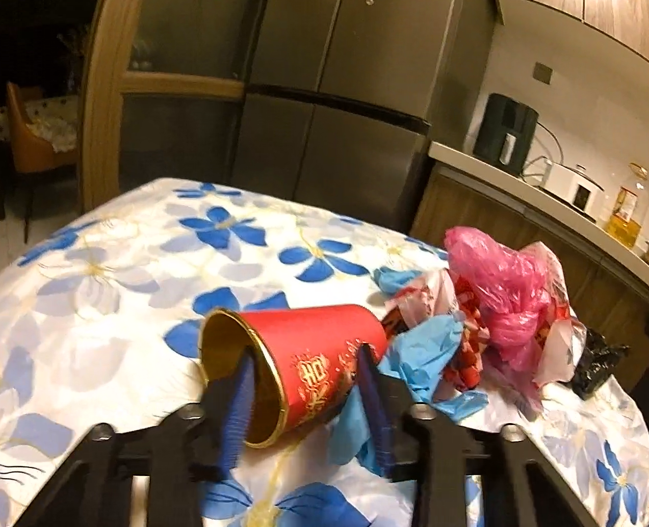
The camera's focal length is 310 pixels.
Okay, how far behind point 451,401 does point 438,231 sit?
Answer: 0.777 metres
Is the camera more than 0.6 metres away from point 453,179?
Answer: Yes
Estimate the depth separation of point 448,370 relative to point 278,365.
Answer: 0.067 metres
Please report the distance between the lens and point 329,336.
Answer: 0.136 metres
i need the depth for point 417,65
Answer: 0.693 metres
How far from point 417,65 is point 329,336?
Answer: 0.838 metres
